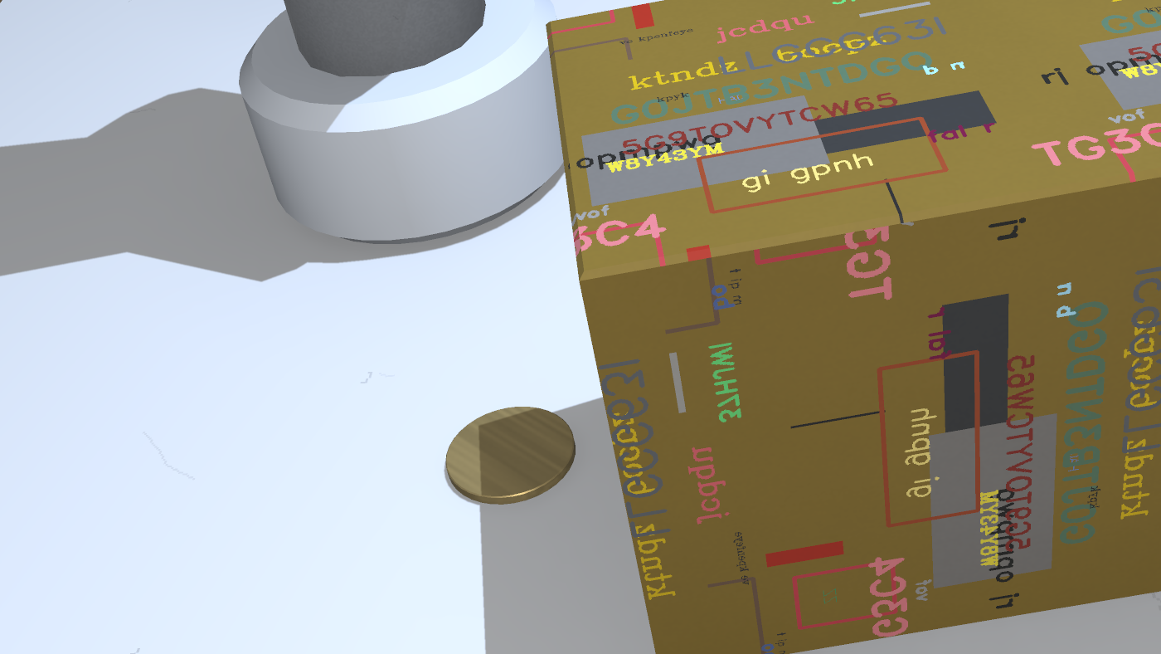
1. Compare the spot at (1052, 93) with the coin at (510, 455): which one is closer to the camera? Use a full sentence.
The spot at (1052, 93) and the coin at (510, 455) differ in depth, and the closer of them is the spot at (1052, 93).
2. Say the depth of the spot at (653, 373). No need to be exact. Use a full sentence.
The spot at (653, 373) has a depth from the camera of 20 cm.
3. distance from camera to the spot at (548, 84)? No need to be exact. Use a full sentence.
The spot at (548, 84) lies at roughly 33 cm from the camera.
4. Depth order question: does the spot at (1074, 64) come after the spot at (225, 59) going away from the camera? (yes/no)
no
